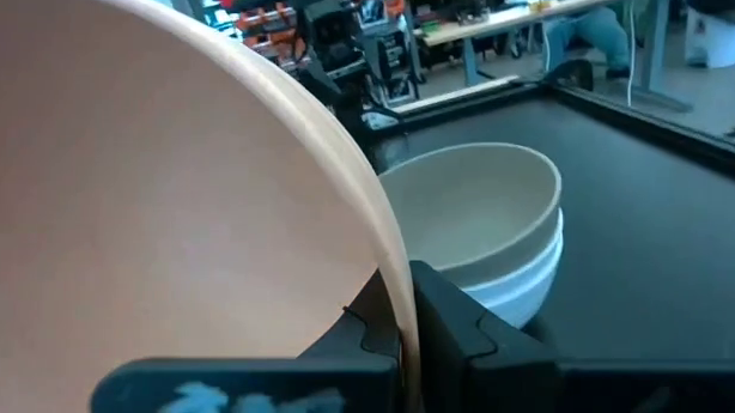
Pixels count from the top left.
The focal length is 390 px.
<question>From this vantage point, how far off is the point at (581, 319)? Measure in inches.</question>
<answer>~11.4 inches</answer>
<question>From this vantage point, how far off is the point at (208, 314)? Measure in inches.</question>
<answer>~5.4 inches</answer>
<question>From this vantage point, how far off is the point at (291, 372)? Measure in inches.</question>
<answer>~1.3 inches</answer>
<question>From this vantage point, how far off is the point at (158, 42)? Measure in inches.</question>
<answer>~3.9 inches</answer>
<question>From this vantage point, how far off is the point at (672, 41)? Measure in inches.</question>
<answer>~139.7 inches</answer>
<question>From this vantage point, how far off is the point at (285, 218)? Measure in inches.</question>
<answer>~4.7 inches</answer>
